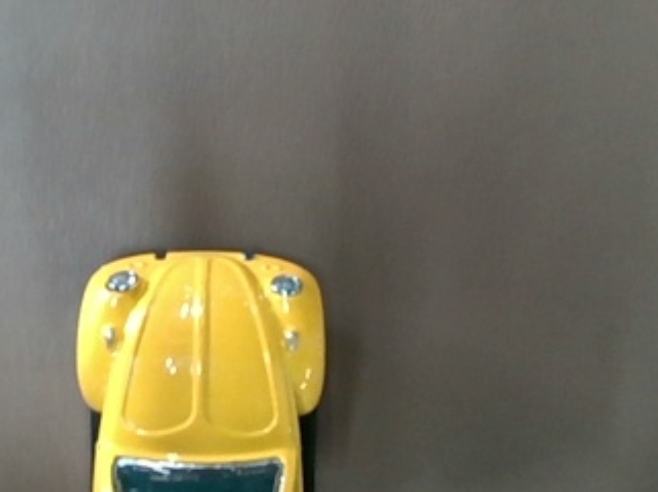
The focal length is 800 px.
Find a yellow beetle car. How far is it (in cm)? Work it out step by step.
Position in the image: (201, 345)
Endpoints: (93, 488), (302, 488)
Size in pixels = 302 − 93 = 209 px
Actual size ≈ 3.7 cm
Depth = focal length × actual size / size in pixels = 800 × 3.7 / 209 = 14.2 cm
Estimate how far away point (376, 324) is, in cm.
16.8
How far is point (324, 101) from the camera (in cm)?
16.3
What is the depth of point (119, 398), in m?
0.142
